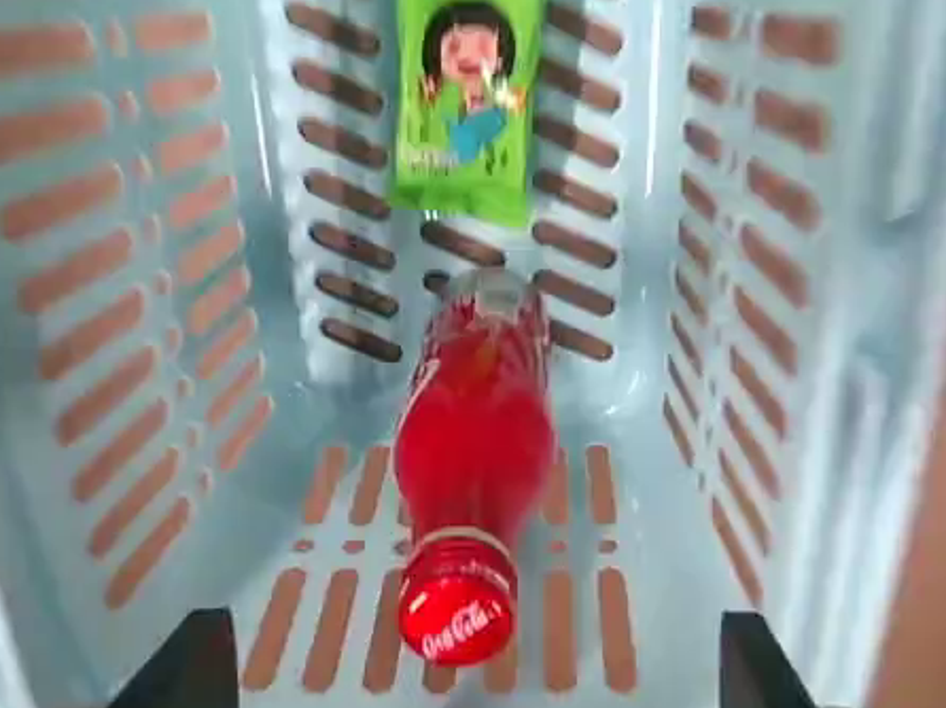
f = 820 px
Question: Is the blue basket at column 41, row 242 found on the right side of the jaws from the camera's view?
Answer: No.

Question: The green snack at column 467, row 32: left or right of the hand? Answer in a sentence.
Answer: Relative to the end effector, the green snack at column 467, row 32 falls on the left.

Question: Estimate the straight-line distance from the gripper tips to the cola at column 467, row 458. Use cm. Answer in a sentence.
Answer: The Euclidean distance from the gripper fingertips to the cola at column 467, row 458 is 8.0 cm.

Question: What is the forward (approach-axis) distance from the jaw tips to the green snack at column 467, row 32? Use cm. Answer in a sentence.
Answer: Measured along the approach axis, the fingertips are short of the green snack at column 467, row 32 by 14.5 cm.

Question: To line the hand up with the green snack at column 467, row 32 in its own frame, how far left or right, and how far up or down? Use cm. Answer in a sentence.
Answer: Aligning the claw with the green snack at column 467, row 32 in the gripper's own frame takes 1.3 cm left and 14.2 cm up.

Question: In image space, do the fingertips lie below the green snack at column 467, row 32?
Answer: Yes.

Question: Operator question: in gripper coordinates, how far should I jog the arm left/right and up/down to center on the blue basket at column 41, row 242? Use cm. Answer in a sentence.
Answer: To center the blue basket at column 41, row 242 on the tool axis, the gripper moves 11.7 cm left and 7.1 cm up.

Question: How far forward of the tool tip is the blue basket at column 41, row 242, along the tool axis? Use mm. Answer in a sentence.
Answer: The remaining forward travel before the fingers are even with the blue basket at column 41, row 242 is 62 mm.

